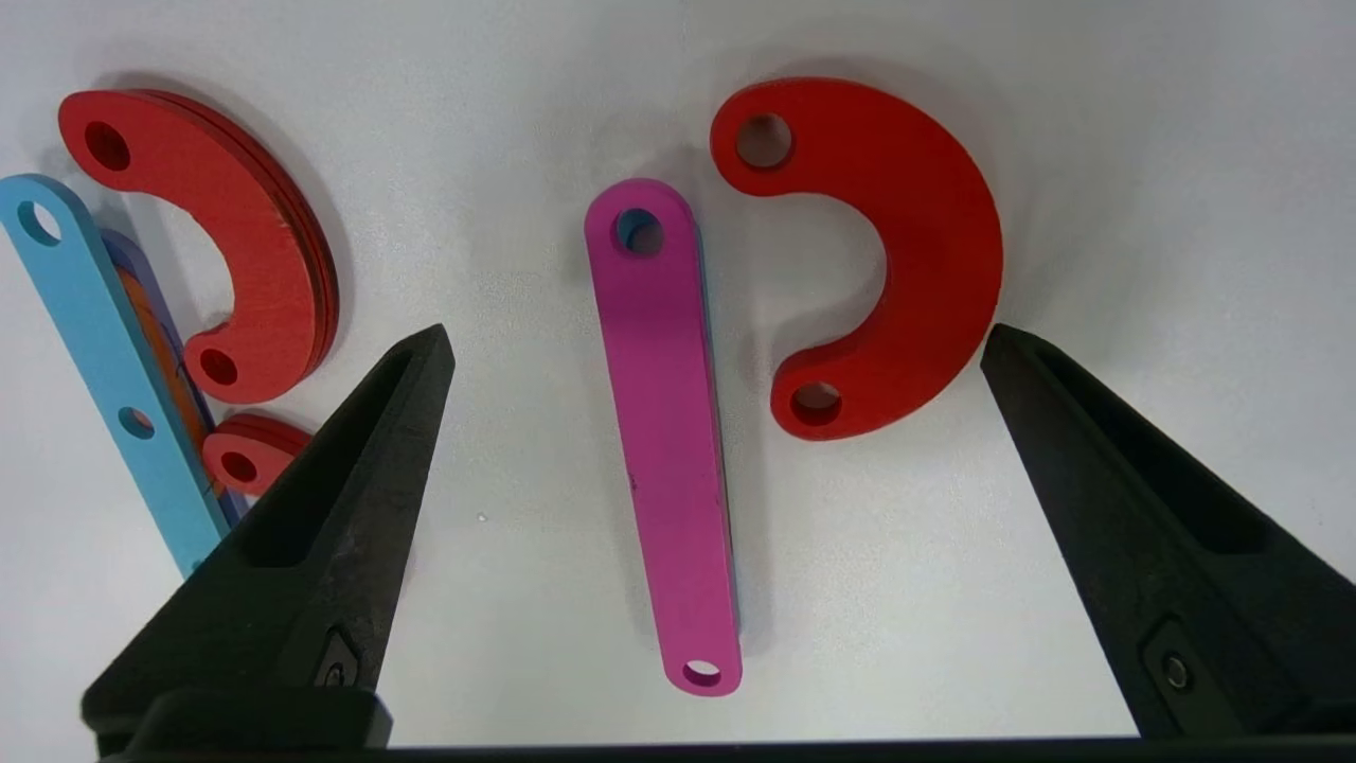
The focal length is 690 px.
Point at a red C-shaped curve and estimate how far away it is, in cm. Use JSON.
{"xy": [153, 144], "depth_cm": 13.4}
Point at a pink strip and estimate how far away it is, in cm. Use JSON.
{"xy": [647, 284], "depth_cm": 12.6}
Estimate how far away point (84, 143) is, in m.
0.136
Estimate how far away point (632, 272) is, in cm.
12.6
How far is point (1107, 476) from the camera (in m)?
0.086
